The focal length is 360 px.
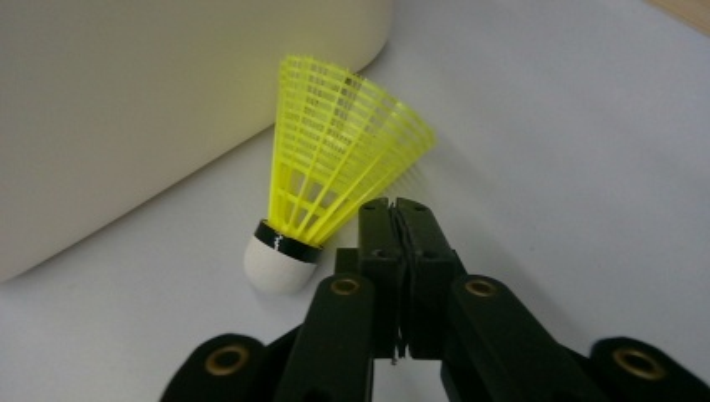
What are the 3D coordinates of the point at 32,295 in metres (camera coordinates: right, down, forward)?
(-0.149, 0.043, 0.168)

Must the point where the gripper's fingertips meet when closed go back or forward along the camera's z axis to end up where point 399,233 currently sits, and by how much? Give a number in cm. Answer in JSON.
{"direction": "back", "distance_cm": 2.1}

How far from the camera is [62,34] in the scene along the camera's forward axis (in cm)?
9.6

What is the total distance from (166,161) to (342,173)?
76 mm

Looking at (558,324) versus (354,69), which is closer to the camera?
(558,324)

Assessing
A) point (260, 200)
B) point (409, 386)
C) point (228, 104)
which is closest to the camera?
point (409, 386)

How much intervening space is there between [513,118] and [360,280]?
0.125m

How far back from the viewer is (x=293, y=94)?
0.448ft

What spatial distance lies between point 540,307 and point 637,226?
49mm

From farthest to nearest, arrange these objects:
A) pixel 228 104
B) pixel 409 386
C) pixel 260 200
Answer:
pixel 260 200, pixel 228 104, pixel 409 386

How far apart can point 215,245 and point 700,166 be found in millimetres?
200

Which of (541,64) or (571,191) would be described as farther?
(541,64)

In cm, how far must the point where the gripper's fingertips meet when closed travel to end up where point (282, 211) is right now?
4.6

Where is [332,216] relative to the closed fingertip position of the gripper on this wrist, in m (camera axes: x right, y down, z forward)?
(-0.017, -0.002, 0.032)

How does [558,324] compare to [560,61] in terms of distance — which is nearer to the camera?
[558,324]

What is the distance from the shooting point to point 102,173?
0.457 ft

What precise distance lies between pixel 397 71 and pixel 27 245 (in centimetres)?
18.2

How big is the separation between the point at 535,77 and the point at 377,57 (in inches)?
3.03

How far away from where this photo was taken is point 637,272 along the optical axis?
0.421 ft

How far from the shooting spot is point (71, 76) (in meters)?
0.106

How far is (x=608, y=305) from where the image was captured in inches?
4.94

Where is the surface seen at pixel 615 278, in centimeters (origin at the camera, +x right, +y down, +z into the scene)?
(9.3, 2.7, 12.9)

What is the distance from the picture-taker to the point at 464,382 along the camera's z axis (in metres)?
0.068

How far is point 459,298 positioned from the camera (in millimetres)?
68

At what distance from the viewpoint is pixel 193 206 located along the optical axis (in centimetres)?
17.2

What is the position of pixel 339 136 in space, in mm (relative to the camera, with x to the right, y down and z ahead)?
(-5, -24, 132)

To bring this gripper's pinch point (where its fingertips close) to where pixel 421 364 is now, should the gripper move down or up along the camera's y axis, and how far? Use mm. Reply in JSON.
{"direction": "down", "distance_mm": 48}
